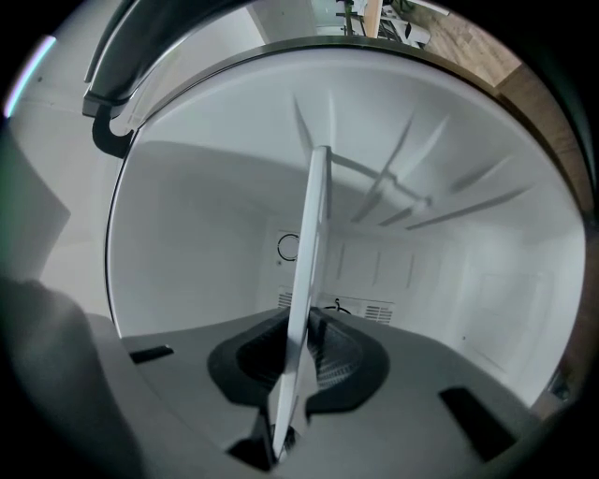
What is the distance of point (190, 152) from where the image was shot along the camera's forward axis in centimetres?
6.5

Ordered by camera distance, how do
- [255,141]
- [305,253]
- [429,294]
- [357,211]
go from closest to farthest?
[255,141] < [305,253] < [357,211] < [429,294]

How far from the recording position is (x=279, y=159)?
0.074 metres

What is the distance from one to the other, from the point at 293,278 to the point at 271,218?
10.9 centimetres

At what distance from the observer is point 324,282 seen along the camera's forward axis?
0.219 metres

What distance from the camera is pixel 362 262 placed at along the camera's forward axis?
0.694 feet

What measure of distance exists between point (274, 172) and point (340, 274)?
0.579 feet

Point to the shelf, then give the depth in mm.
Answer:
(306, 280), 82 mm

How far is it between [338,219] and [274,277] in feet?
0.473

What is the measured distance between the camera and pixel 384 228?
0.639 ft

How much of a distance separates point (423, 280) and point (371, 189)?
0.670 ft

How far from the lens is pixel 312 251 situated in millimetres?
82

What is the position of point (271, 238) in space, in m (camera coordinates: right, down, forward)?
(-0.053, -0.002, 0.239)

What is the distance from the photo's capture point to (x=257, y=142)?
0.198 ft

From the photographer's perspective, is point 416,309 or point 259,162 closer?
point 259,162

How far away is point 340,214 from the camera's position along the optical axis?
0.166m

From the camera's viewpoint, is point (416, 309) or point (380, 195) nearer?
point (380, 195)

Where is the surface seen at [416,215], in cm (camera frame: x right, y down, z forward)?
(11.7, -2.4, 12.0)
